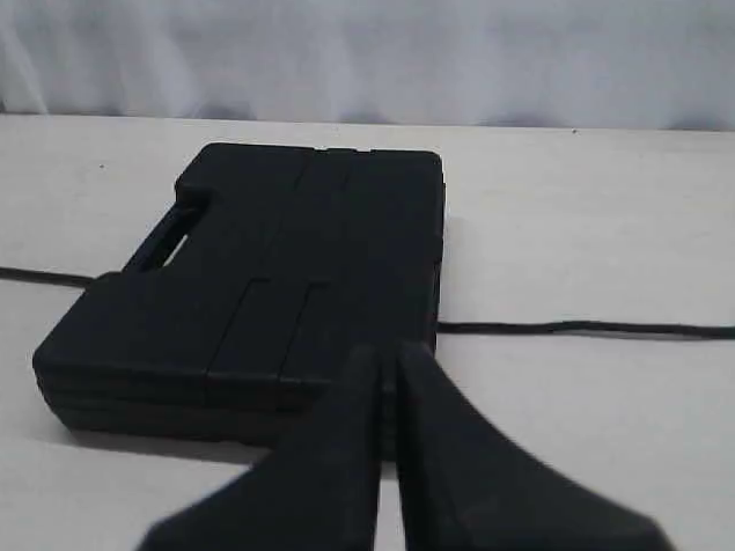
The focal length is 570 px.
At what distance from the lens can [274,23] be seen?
0.656 meters

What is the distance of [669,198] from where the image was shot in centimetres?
53.3

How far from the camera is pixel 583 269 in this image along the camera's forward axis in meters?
0.442

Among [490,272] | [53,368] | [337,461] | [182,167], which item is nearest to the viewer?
[337,461]

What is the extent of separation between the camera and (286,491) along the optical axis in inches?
2.57

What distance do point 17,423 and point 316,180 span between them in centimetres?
25.6

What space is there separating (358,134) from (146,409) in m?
0.455

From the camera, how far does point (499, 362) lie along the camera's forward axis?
0.363 meters

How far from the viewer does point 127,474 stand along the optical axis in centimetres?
30.7

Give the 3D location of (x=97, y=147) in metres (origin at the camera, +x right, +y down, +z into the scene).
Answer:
(-0.297, -0.141, 0.628)

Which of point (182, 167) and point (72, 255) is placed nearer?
point (72, 255)

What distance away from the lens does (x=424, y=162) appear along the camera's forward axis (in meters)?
0.479

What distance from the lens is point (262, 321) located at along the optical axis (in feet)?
1.050

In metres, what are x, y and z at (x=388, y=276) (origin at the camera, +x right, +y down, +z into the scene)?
(0.013, 0.000, 0.351)

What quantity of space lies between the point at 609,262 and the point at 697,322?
0.259 ft

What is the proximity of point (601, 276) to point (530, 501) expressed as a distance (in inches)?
16.03

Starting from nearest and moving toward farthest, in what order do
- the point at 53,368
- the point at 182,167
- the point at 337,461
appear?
the point at 337,461 → the point at 53,368 → the point at 182,167

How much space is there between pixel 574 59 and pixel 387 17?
0.214 metres

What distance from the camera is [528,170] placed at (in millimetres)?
578

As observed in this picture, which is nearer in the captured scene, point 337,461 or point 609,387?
point 337,461

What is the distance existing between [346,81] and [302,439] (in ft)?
2.153

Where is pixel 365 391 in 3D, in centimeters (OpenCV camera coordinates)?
(0.0, 1.9, 9.4)

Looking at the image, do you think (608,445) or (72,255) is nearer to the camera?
(608,445)
